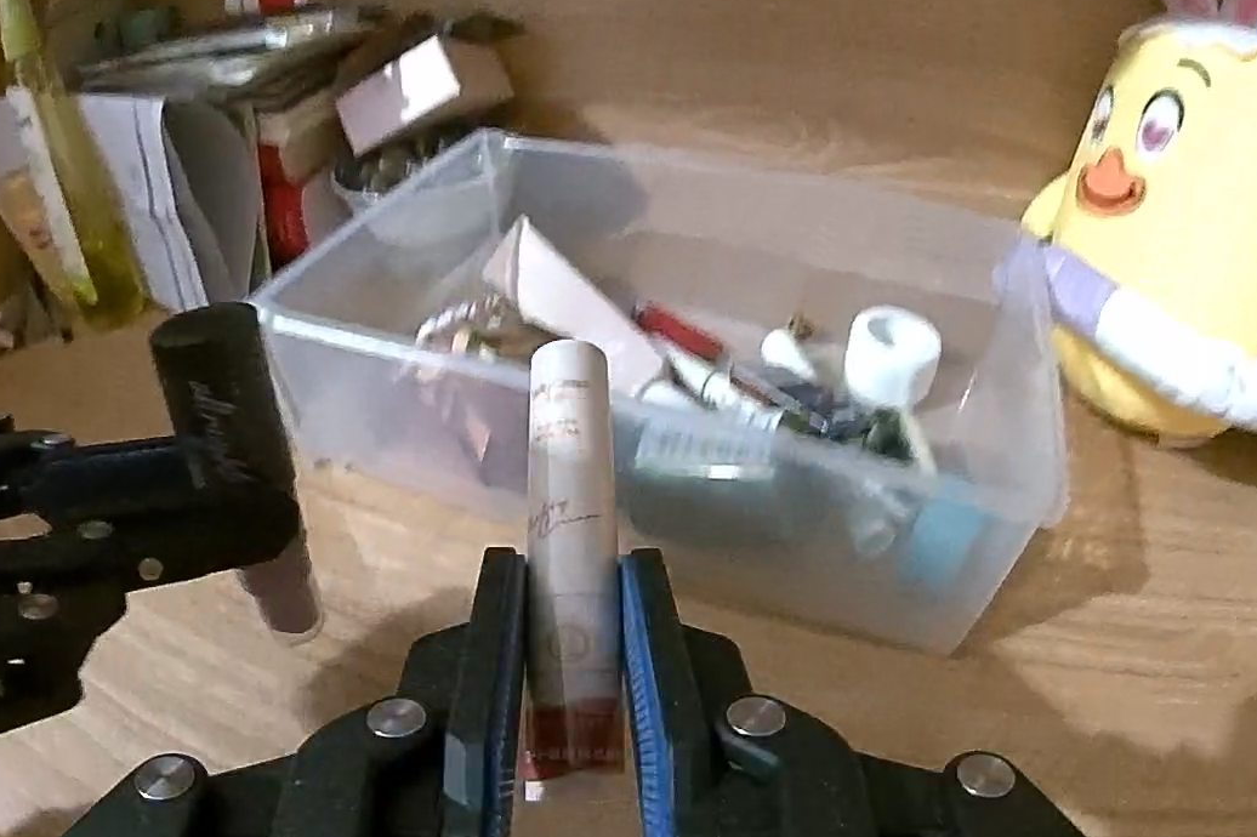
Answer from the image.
<question>Find the distance between the slim white tube at (573,479) and the camera.</question>
<answer>Approximately 126 mm.</answer>
<question>To pick up the slim white tube at (573,479), how wide is it across?</question>
<answer>Approximately 14 mm.</answer>
<question>The bottle at (67,166) and the white tape roll at (889,342): which of them is farther from the lens?</question>
<answer>The bottle.</answer>
